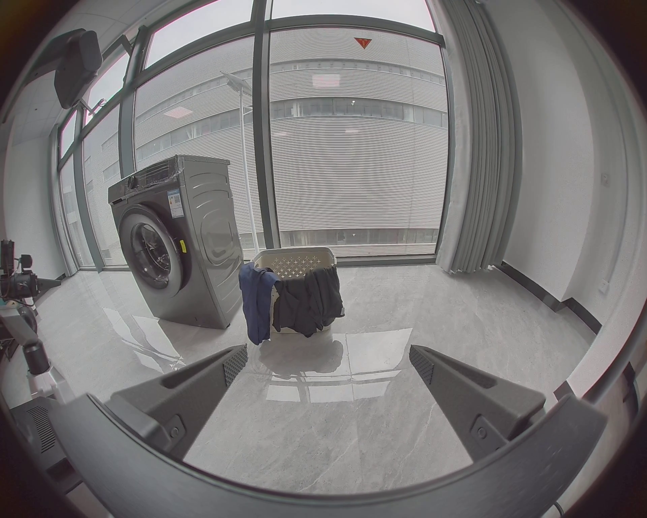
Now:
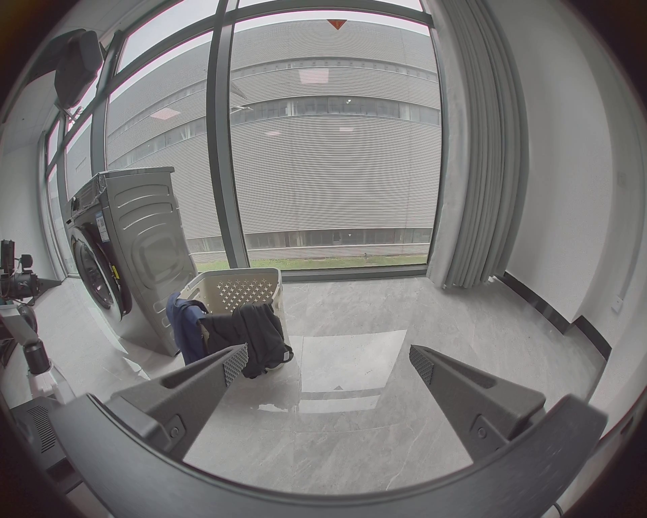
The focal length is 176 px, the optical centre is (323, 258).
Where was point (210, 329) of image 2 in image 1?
[282, 292]
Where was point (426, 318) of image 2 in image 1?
[438, 294]
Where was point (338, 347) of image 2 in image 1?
[372, 313]
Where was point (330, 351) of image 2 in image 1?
[366, 316]
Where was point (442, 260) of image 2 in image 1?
[448, 248]
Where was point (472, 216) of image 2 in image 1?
[473, 211]
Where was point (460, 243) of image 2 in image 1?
[463, 234]
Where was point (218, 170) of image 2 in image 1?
[263, 167]
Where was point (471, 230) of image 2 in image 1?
[472, 223]
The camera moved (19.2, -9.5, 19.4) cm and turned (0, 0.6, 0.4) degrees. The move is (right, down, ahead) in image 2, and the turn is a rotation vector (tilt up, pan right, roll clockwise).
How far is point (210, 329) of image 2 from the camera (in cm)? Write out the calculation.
Match in image 1: (282, 292)
Lens distortion: too large to triangulate
Depth by eye ≈ 46.9 cm
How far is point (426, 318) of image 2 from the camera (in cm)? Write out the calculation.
Match in image 1: (438, 294)
Lens distortion: too large to triangulate
Depth by eye ≈ 84.7 cm
